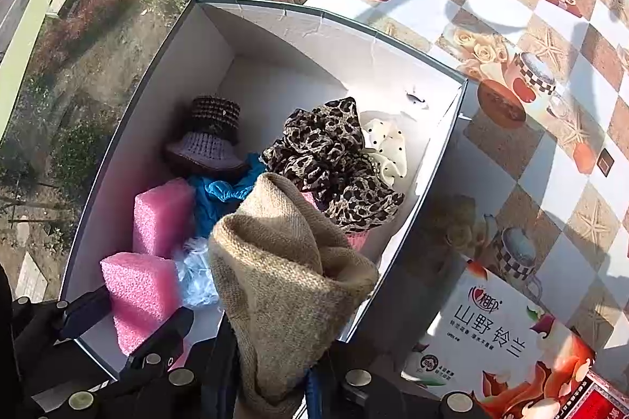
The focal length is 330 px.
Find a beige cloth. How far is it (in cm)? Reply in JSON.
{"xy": [289, 279], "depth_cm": 8.4}
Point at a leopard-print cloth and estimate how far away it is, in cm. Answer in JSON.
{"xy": [319, 153], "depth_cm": 21.0}
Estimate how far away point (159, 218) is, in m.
0.225
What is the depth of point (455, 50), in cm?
24.0
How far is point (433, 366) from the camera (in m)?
0.190
